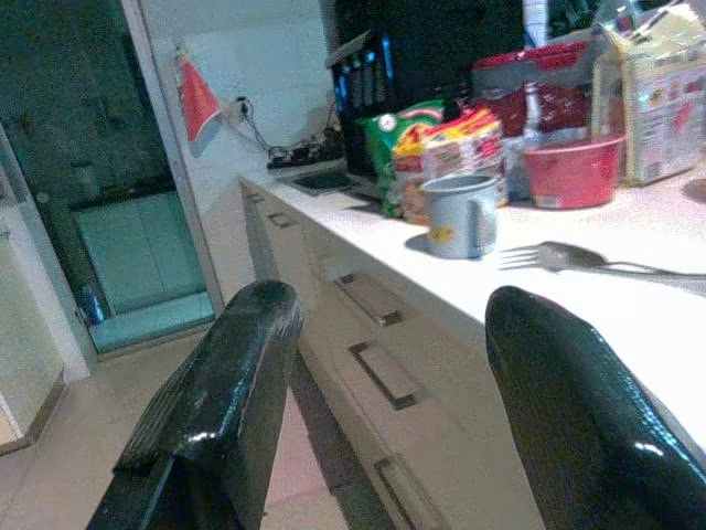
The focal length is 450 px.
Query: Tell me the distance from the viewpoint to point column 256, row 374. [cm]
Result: 6.8 centimeters
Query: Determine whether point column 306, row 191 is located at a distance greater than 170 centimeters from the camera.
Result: no
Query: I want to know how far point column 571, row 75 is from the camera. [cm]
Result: 67.0 centimeters
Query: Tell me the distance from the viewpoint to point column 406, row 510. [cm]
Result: 79.5 centimeters
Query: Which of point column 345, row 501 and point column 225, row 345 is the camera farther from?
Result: point column 345, row 501
